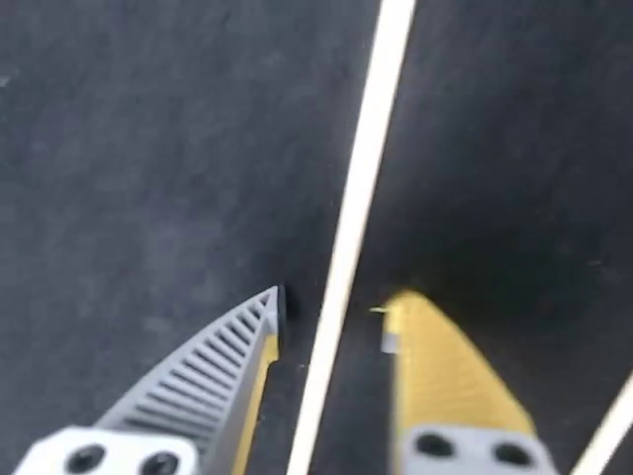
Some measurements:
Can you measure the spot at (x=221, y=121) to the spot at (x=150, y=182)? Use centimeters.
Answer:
Measured point to point, the spot at (x=221, y=121) and the spot at (x=150, y=182) are 2.8 centimeters apart.
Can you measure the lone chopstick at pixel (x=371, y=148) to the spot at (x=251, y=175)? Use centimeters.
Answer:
Measured point to point, the lone chopstick at pixel (x=371, y=148) and the spot at (x=251, y=175) are 3.4 centimeters apart.
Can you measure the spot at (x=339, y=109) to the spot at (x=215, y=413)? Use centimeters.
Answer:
Measured point to point, the spot at (x=339, y=109) and the spot at (x=215, y=413) are 7.8 centimeters apart.
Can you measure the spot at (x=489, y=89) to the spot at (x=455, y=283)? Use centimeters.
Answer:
Measured point to point, the spot at (x=489, y=89) and the spot at (x=455, y=283) are 5.6 centimeters apart.
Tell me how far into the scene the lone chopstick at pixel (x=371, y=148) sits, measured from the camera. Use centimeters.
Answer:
The depth of the lone chopstick at pixel (x=371, y=148) is 12.1 centimeters.
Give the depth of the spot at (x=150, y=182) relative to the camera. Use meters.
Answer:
From where the picture was taken, the spot at (x=150, y=182) is about 0.130 meters away.
